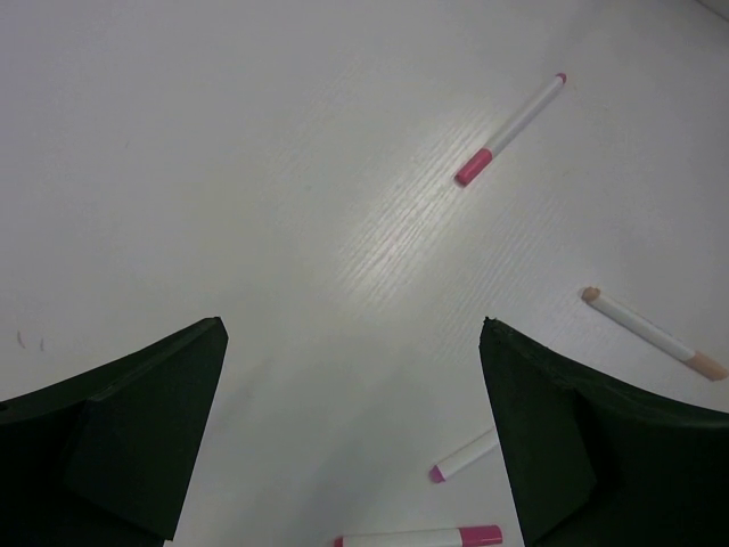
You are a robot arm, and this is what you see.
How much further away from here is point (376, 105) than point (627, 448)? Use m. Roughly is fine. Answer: 0.29
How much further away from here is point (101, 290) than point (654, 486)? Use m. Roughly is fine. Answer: 0.28
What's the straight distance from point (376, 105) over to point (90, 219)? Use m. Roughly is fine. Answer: 0.24
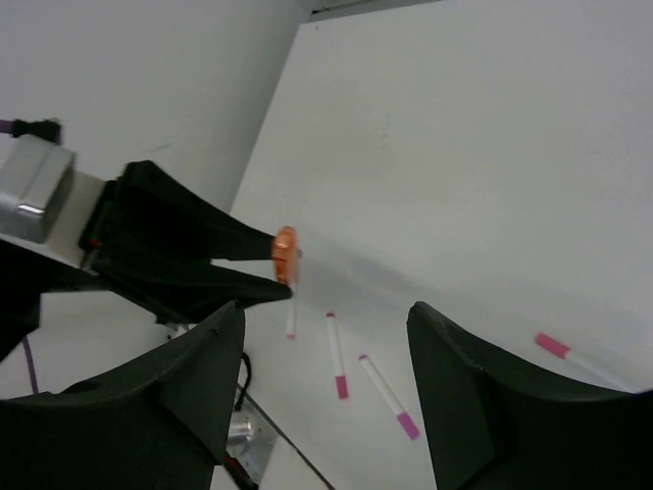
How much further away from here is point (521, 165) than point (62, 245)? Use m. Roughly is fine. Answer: 0.23
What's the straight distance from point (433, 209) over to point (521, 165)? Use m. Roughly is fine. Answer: 0.12
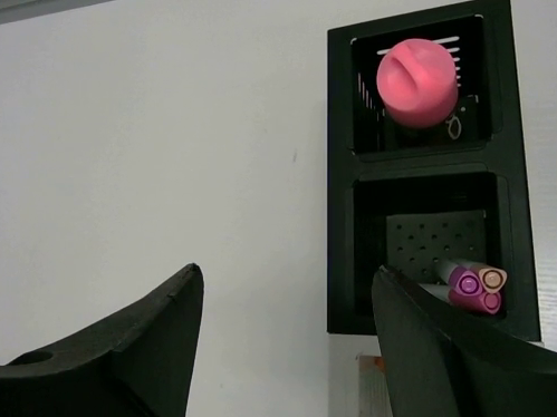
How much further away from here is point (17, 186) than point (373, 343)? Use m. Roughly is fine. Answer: 0.32
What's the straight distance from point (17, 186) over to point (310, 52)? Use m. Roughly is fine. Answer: 0.40
